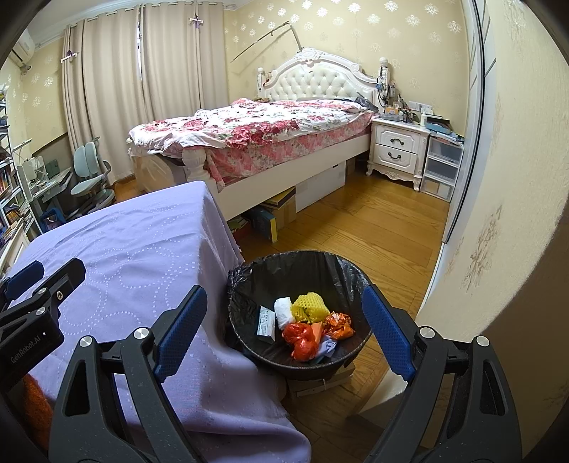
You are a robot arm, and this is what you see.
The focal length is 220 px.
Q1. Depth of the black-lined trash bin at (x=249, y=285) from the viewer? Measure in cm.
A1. About 42.2 centimetres.

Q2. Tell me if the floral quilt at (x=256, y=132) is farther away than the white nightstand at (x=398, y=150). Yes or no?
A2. No.

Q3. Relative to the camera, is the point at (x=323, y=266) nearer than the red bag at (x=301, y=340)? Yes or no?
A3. No.

